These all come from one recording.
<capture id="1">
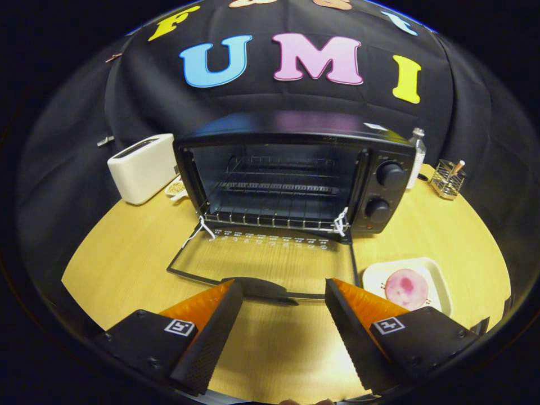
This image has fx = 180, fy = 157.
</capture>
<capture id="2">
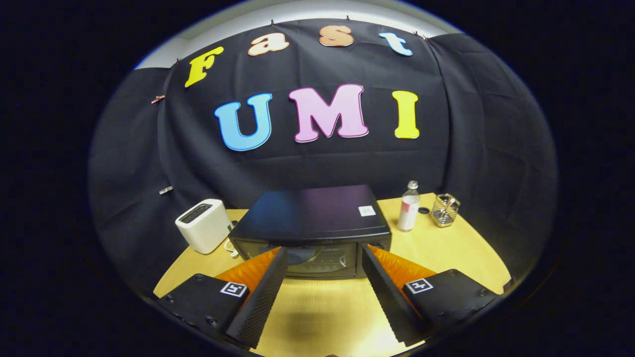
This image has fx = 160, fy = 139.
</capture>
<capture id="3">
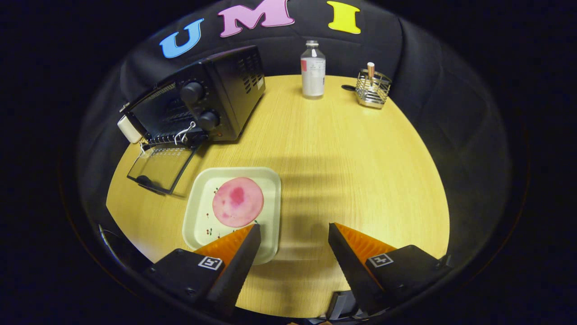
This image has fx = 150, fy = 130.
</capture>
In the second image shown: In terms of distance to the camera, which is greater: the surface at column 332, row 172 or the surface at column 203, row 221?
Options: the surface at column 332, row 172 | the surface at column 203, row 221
the surface at column 332, row 172
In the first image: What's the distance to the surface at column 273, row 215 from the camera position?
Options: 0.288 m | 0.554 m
0.288 m
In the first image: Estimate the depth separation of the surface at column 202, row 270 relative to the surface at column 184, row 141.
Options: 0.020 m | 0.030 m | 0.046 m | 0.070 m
0.046 m
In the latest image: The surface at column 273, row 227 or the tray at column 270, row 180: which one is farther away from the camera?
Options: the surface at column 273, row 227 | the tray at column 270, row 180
the tray at column 270, row 180
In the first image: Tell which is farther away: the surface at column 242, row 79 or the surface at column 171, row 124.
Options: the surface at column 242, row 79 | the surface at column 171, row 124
the surface at column 171, row 124
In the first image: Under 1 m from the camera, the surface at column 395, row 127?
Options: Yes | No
Yes
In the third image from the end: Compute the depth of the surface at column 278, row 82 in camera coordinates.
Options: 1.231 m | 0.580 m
0.580 m
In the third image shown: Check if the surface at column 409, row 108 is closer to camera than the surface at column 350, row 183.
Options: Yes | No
No
